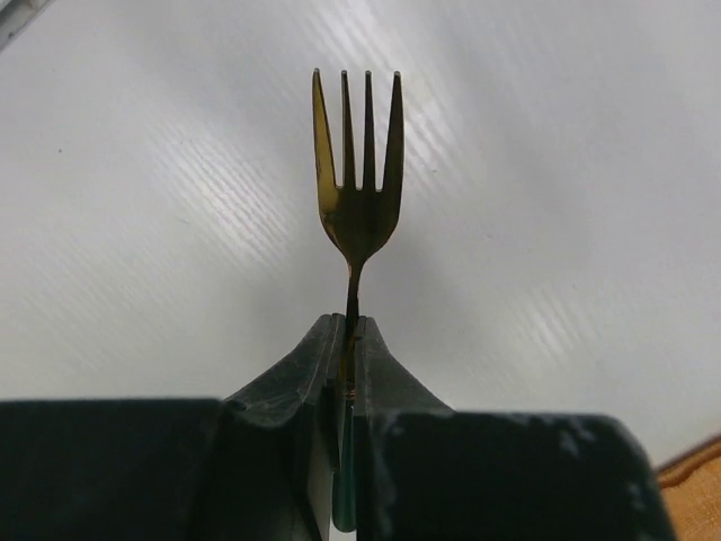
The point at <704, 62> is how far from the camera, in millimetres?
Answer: 180 mm
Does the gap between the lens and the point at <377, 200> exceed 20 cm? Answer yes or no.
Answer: no
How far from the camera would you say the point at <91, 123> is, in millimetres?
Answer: 179 mm
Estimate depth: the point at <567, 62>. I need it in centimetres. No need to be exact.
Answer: 18 cm
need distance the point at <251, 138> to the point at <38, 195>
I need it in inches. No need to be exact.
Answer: 4 in
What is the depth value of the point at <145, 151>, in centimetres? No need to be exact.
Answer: 18 cm
